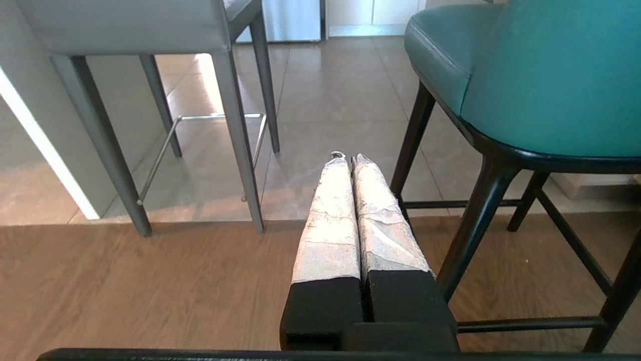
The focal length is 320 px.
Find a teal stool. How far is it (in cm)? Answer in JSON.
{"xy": [526, 64], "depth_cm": 29.8}
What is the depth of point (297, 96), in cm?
167.3
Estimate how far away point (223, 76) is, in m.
0.69
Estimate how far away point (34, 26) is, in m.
0.61
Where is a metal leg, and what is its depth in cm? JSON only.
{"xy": [72, 66], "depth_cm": 66.2}
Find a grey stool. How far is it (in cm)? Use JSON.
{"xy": [143, 28], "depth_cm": 61.4}
